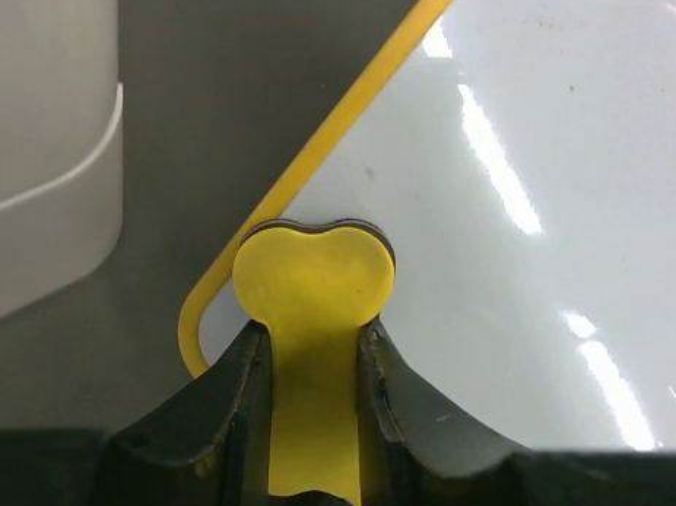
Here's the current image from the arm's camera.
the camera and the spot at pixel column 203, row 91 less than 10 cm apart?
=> no
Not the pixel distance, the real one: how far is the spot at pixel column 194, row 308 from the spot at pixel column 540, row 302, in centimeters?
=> Looks like 8.9 cm.
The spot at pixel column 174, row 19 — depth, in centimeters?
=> The depth is 21.8 cm.
